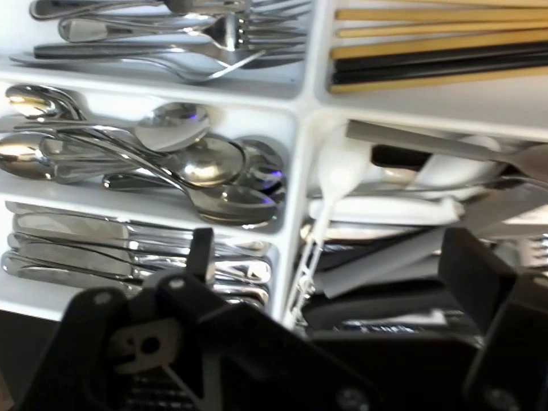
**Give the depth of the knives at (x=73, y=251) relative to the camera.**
14.0 in or so.

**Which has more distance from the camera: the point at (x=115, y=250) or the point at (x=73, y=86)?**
The point at (x=115, y=250) is further.

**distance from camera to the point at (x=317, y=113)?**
Its depth is about 10.7 in.

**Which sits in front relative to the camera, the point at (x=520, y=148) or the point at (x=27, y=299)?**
The point at (x=520, y=148) is closer to the camera.

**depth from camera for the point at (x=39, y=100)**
Approximately 12.5 in.

